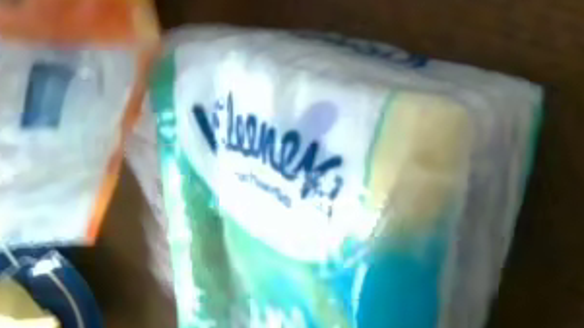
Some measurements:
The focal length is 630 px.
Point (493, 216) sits 7 cm from the camera.
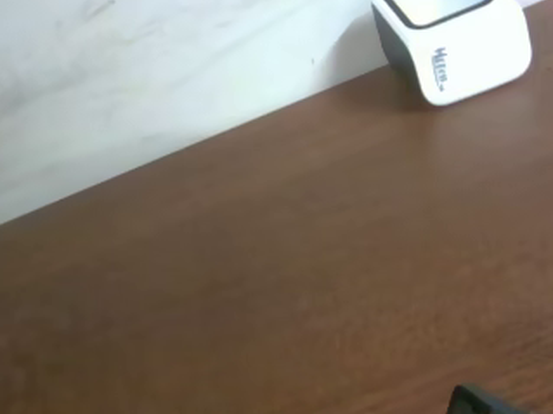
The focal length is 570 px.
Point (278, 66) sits 61 cm from the camera.
